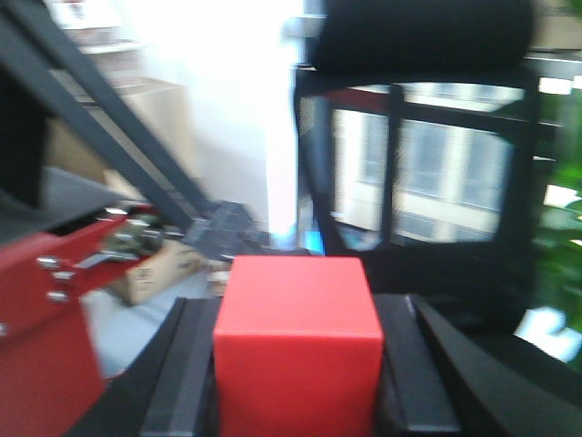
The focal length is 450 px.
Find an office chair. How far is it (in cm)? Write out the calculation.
Position in the image: (418, 37)
Edge pixels: (299, 165), (533, 165)
Span in pixels = 533 - 299 = 234 px
Actual span ≈ 41.9 cm
Depth = focal length · actual span / span in pixels = 450 · 41.9 / 234 = 80.6 cm
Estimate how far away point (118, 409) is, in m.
0.07
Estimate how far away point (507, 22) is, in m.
0.76
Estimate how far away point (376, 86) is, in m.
0.81
